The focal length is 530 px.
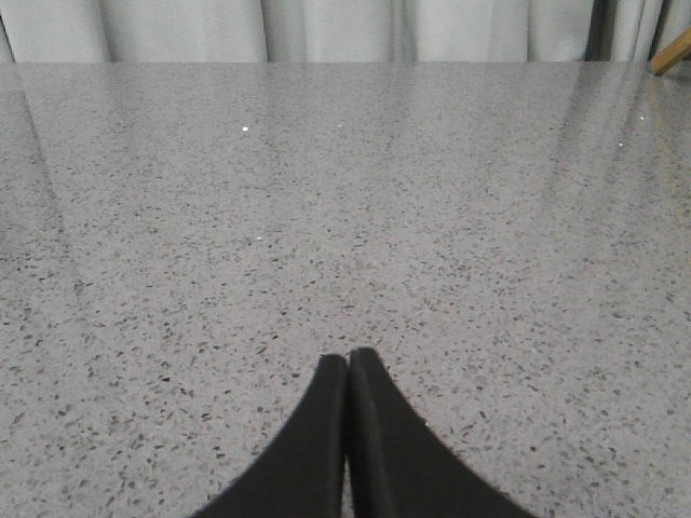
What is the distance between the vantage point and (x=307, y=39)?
22.84 inches

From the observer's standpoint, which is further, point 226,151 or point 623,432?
point 226,151

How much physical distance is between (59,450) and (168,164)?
22.1 cm

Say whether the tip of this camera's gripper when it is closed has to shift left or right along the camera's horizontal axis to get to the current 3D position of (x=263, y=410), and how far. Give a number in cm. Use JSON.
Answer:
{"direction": "left", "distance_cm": 3.0}

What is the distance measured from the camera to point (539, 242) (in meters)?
0.28

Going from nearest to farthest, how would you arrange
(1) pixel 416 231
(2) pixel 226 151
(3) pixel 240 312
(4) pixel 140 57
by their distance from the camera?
1. (3) pixel 240 312
2. (1) pixel 416 231
3. (2) pixel 226 151
4. (4) pixel 140 57

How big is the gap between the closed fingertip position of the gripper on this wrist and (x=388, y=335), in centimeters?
9.9

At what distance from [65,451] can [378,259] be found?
5.95 inches

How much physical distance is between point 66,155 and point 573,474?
1.151 ft

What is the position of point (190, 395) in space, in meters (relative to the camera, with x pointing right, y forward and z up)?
(-0.056, 0.187, -0.052)

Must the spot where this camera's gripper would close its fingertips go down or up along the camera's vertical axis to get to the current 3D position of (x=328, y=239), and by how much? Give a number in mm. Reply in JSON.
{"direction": "up", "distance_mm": 36}

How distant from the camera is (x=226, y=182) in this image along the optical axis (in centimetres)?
33.0

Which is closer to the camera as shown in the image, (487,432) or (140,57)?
(487,432)

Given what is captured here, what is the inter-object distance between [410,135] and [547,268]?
7.27 inches

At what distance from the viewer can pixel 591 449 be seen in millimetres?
171

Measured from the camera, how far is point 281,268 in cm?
25.3

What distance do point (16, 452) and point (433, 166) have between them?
275 mm

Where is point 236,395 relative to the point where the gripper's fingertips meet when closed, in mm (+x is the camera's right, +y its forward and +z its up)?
(-40, 70, -20)

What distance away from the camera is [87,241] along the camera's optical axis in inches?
10.65

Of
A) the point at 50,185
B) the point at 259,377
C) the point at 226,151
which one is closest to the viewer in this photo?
the point at 259,377

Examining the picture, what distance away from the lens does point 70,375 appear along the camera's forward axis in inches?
7.66

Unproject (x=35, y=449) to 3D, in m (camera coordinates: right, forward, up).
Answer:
(-0.099, 0.168, -0.064)

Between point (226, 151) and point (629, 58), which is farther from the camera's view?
point (629, 58)

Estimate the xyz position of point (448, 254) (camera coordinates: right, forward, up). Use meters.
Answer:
(0.050, 0.265, -0.003)

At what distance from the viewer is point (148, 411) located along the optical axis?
0.594ft

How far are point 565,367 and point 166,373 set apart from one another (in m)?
0.15

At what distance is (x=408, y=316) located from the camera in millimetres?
225
